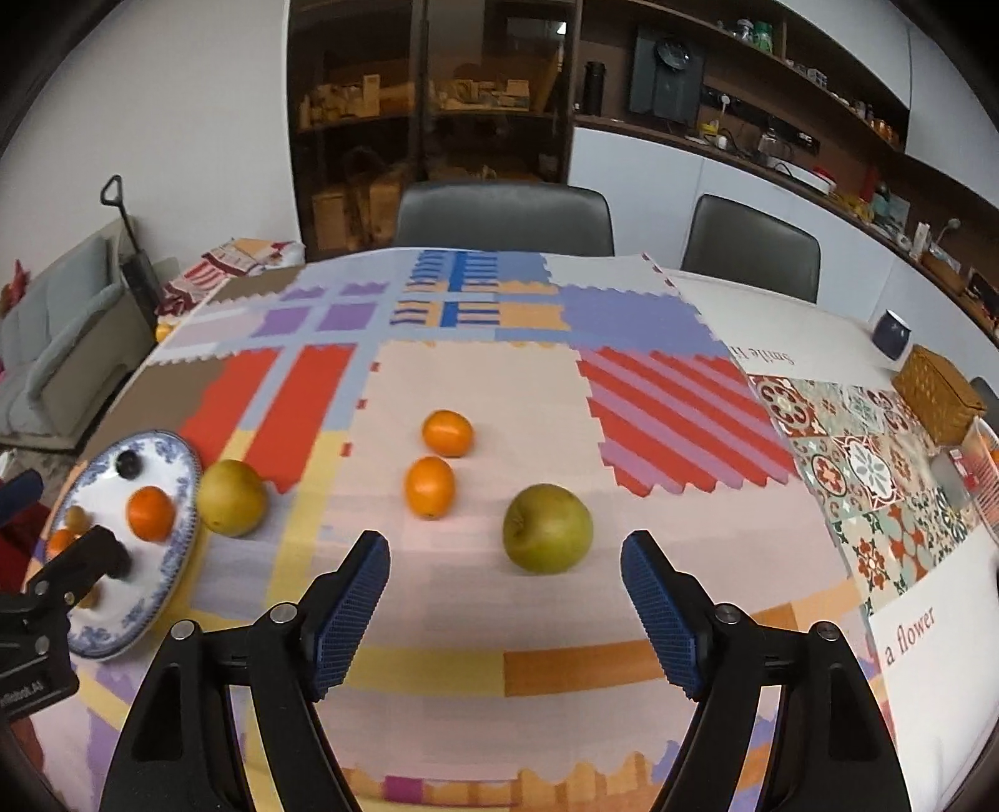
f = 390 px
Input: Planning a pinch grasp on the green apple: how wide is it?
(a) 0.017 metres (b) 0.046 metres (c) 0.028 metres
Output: (b) 0.046 metres
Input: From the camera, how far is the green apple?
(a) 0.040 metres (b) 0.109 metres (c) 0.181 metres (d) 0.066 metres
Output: (c) 0.181 metres
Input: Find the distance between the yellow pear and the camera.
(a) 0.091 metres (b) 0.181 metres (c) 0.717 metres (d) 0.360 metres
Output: (b) 0.181 metres
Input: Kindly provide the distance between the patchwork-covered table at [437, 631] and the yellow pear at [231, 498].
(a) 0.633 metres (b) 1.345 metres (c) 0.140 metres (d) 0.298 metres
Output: (c) 0.140 metres
